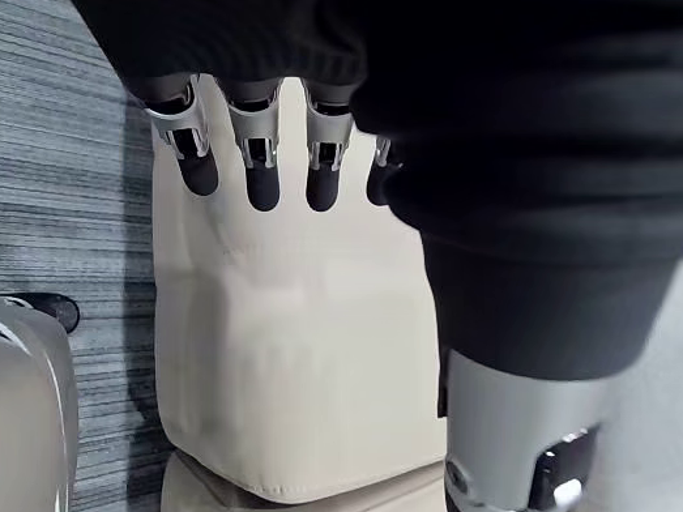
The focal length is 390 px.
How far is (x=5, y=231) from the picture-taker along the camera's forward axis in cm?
53.4

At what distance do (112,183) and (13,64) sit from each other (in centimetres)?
20.2

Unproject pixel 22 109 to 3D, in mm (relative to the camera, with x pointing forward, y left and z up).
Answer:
(557, 451, 208)

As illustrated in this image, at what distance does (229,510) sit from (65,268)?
1.361 feet

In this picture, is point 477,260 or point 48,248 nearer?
point 477,260

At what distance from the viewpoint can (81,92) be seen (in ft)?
1.956

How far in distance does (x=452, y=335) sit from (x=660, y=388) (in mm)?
515

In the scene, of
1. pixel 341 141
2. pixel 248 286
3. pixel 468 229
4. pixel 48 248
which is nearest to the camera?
pixel 468 229

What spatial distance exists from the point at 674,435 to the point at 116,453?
2.329ft

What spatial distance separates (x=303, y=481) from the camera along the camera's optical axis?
313mm

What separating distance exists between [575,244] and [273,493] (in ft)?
1.095

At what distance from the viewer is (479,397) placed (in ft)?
0.242

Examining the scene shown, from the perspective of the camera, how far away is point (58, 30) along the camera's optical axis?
1.932ft

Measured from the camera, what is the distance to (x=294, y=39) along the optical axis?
0.069 m

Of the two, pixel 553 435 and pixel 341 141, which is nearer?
pixel 553 435

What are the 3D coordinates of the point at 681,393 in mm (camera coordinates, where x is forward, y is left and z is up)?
(433, -368, -149)

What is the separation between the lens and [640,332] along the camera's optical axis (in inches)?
2.56

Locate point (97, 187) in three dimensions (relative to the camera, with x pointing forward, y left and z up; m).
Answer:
(0.596, 0.369, 0.104)

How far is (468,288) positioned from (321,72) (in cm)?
4.8

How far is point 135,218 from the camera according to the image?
616 millimetres

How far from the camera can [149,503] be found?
59.5 cm

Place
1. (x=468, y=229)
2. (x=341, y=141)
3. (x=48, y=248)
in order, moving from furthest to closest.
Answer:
1. (x=48, y=248)
2. (x=341, y=141)
3. (x=468, y=229)
